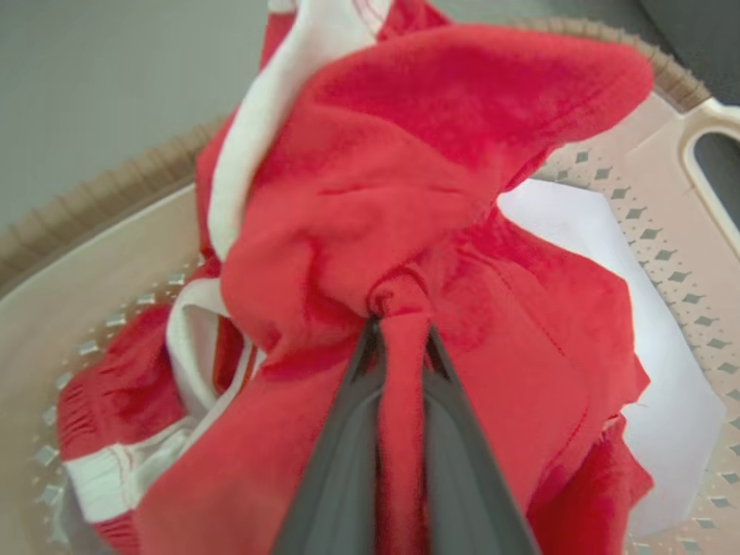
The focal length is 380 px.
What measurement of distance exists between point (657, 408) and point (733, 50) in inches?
10.45

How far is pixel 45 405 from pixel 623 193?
0.26m

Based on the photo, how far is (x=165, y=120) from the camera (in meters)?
0.28

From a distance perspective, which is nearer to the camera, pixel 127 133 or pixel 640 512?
pixel 640 512

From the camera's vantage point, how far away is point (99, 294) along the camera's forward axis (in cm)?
13.2

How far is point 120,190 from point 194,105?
8.31 inches

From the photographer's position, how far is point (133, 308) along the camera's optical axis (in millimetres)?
147

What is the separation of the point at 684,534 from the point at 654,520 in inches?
0.49

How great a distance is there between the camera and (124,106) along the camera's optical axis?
28.1 cm

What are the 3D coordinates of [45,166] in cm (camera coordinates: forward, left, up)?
(26.3, 22.1, 7.6)

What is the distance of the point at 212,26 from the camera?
1.010 feet

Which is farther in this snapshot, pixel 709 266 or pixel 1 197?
pixel 1 197

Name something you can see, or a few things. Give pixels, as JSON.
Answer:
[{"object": "red clothing", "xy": [421, 154]}]

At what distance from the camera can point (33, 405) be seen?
0.13 m

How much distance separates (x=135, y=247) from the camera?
0.421 ft

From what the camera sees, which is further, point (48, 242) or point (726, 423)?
point (726, 423)

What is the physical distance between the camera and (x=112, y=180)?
111 millimetres

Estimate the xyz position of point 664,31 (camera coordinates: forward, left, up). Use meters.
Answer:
(0.285, -0.236, 0.198)
